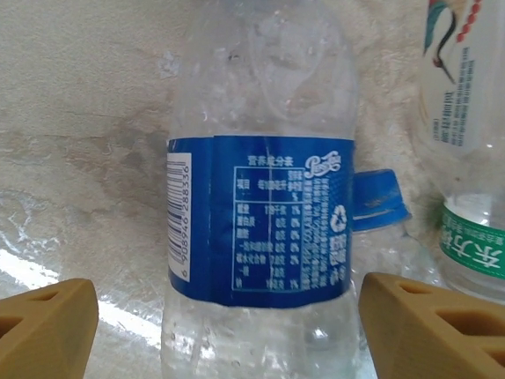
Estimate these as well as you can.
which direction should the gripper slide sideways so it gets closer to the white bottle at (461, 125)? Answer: Right.
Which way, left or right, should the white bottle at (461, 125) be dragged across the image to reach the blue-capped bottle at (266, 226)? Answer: Left.
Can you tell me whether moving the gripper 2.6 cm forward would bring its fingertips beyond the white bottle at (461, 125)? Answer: No.
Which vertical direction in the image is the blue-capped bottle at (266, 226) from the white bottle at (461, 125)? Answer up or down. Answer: Down.
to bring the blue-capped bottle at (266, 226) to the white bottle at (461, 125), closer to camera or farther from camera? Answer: Farther.
